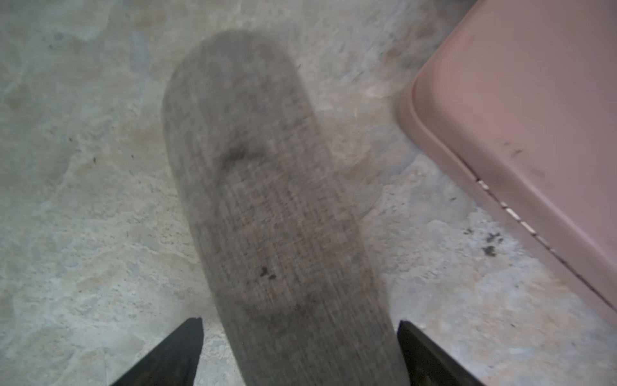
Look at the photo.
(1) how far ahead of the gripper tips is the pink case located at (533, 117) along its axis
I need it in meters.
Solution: 0.016
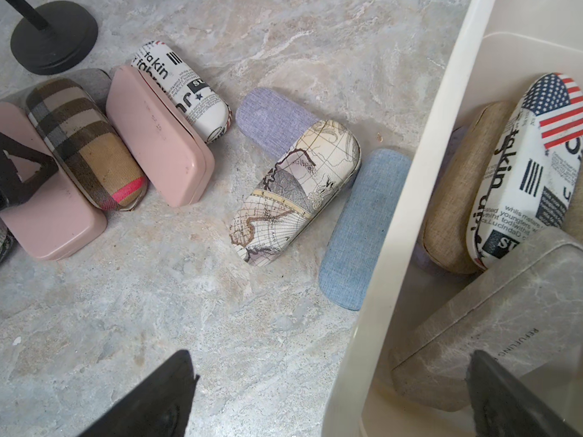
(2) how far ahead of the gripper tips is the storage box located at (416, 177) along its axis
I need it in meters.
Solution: 0.068
